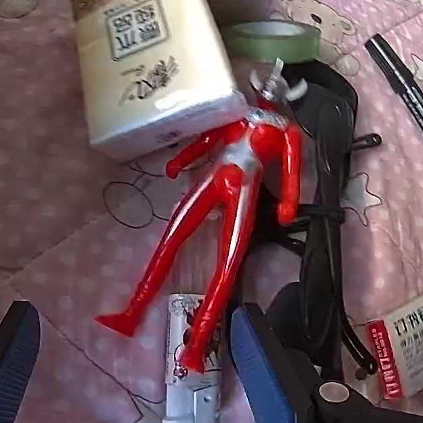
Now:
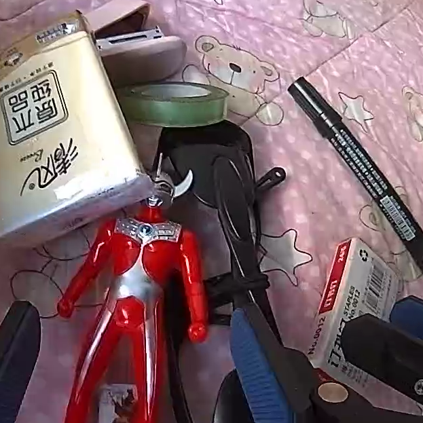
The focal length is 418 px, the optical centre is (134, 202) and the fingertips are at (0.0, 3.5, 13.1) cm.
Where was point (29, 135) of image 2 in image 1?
[132, 52]
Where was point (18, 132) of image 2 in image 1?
[121, 49]
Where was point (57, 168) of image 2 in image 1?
[157, 82]
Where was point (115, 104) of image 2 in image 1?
[215, 30]
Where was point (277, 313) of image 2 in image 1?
[345, 250]
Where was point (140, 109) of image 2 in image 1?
[232, 45]
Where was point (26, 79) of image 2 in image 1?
[131, 4]
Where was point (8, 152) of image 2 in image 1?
[110, 67]
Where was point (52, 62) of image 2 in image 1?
out of view
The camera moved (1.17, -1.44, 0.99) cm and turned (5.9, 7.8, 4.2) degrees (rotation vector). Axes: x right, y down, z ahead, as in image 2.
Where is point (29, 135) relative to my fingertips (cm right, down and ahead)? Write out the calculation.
In image 1: (132, 52)
Lens distortion: too large to triangulate
Depth: about 13.4 cm
Right of the camera = (x - centre x) * depth / focal length = (29 - 134) * 13.4 / 418 = -3.4 cm
Down from the camera = (y - centre y) * depth / focal length = (135 - 202) * 13.4 / 418 = -2.1 cm
Offset = (right, down, depth) - fingertips = (-3.4, -2.1, 13.4) - (0.0, 3.5, 13.1) = (-3.4, -5.6, 0.3) cm
Between the fingers? no
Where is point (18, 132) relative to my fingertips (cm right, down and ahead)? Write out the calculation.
In image 1: (121, 49)
Lens distortion: too large to triangulate
Depth: about 13.6 cm
Right of the camera: about -3.9 cm
Down from the camera: about -2.4 cm
Offset = (right, down, depth) - fingertips = (-3.9, -2.4, 13.6) - (0.0, 3.5, 13.1) = (-3.9, -5.9, 0.5) cm
Between the fingers? no
